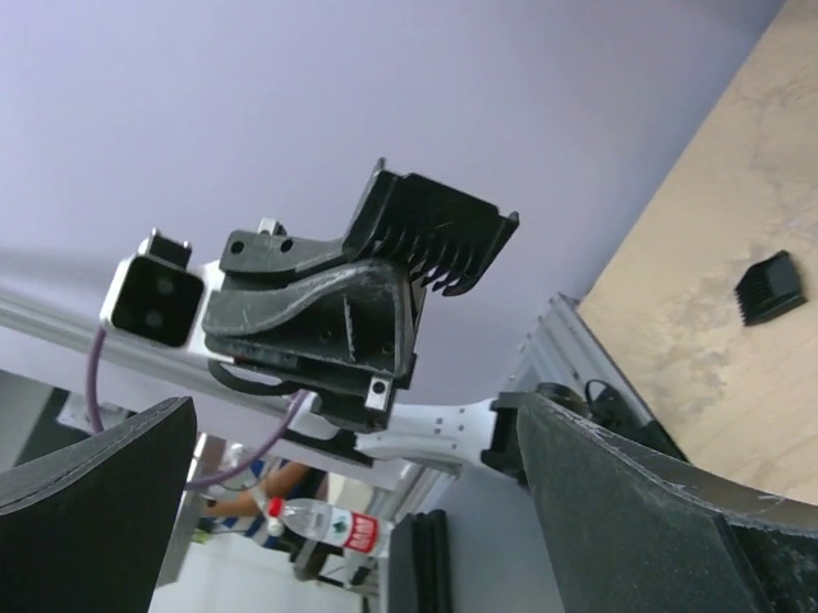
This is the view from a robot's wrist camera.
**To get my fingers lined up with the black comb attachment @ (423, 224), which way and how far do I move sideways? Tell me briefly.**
Looks like 0.9 in right.

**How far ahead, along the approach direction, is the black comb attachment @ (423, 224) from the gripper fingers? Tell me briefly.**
2.3 in more.

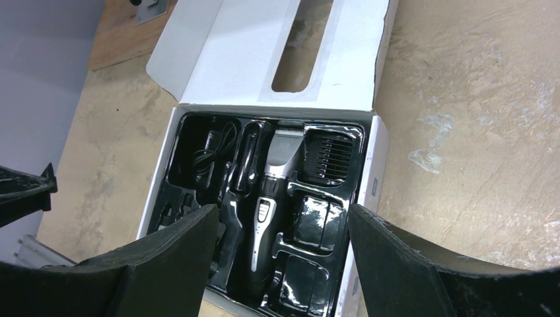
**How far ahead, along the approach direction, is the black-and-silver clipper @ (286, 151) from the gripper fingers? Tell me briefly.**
5.3 in more.

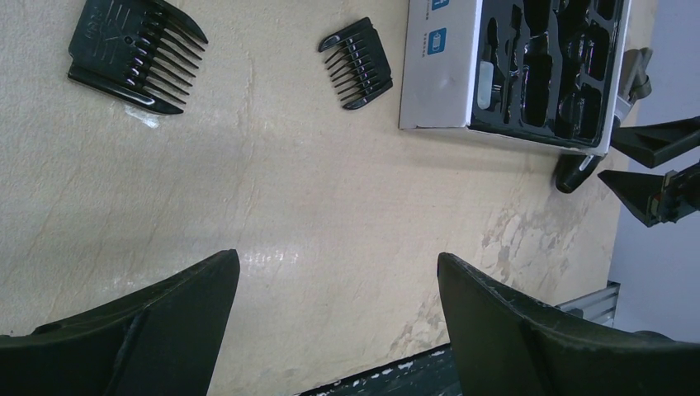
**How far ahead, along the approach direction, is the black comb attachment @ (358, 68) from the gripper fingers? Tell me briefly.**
5.4 in more.

